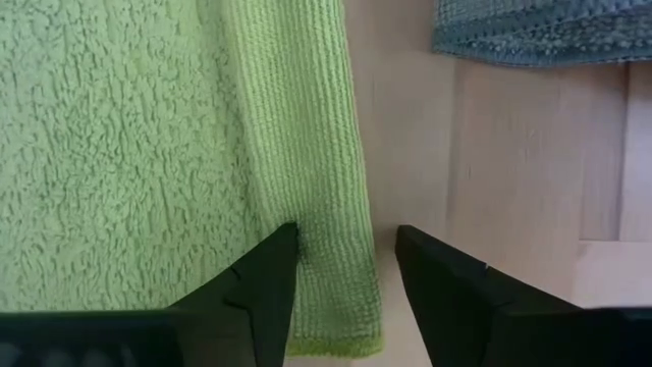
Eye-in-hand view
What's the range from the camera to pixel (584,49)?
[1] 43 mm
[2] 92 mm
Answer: [2] 92 mm
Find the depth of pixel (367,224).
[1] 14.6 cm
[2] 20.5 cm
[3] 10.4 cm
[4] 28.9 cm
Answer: [3] 10.4 cm
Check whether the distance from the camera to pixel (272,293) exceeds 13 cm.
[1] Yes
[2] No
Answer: [2] No
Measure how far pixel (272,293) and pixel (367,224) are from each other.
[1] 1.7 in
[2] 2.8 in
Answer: [1] 1.7 in
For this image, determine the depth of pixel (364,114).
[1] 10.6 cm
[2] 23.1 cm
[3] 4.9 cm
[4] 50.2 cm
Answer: [1] 10.6 cm
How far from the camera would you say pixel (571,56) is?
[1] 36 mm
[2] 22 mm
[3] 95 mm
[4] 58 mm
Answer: [3] 95 mm
